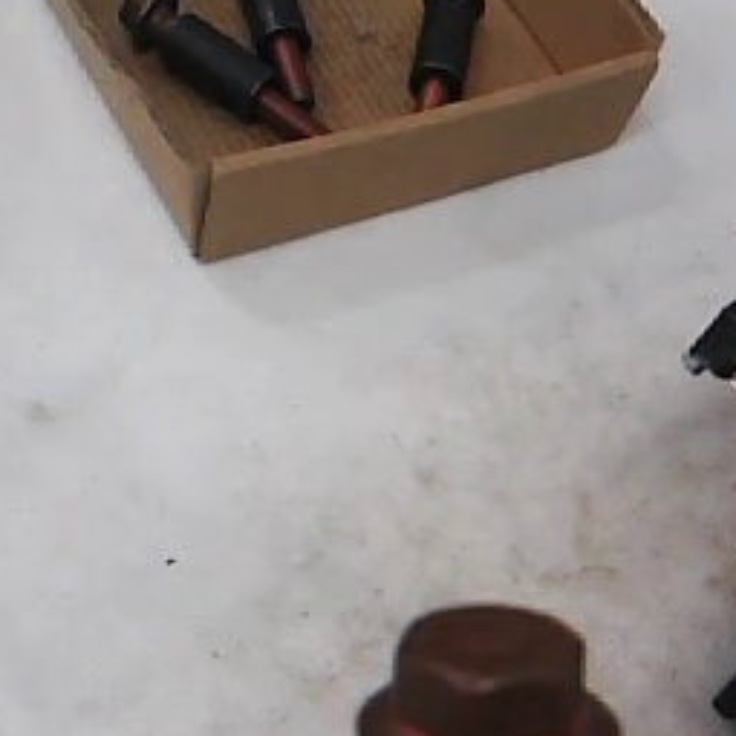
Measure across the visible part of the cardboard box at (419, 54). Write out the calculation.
Actual size: about 17.1 cm
Edges: (82, 54), (656, 54)
Size in the image = 656 - 82 = 574 px
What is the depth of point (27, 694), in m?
0.33
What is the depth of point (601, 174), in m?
0.46
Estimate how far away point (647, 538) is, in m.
0.39
